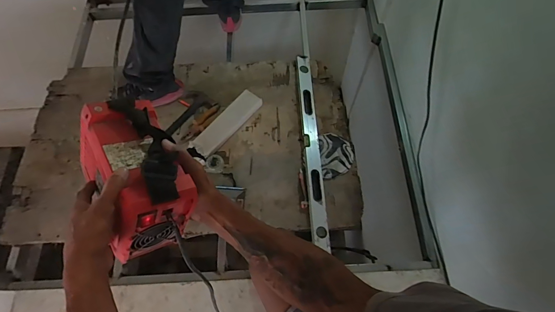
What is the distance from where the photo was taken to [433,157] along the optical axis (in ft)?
3.05

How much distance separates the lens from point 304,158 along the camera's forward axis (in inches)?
43.63

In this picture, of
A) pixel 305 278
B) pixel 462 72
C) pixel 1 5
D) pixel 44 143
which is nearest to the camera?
pixel 305 278

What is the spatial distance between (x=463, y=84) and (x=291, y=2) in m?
1.00

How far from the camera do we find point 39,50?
6.402 feet

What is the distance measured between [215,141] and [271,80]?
34.9cm

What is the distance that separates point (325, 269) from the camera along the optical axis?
1.407ft

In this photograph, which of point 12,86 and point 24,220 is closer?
point 24,220

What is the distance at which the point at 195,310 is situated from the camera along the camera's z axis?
0.94m

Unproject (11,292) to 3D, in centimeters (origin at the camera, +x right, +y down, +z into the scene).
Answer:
(-80.4, 41.1, 95.0)

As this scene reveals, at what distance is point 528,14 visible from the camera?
48.1cm

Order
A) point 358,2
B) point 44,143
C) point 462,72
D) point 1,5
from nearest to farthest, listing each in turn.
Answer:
point 462,72
point 44,143
point 358,2
point 1,5

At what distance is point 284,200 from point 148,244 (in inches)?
24.10

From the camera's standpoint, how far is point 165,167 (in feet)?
1.41

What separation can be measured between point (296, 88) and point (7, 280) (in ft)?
3.78

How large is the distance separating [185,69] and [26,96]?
1614mm

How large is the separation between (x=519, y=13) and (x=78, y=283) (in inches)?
29.81

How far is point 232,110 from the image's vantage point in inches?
46.04

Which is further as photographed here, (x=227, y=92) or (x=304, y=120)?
(x=227, y=92)

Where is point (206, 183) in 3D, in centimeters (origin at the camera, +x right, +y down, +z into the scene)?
(-11.1, 4.4, 49.0)

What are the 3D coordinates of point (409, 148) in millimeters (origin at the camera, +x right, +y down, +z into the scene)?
(486, -29, 1162)

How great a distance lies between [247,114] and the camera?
1178mm

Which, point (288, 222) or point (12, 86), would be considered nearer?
point (288, 222)
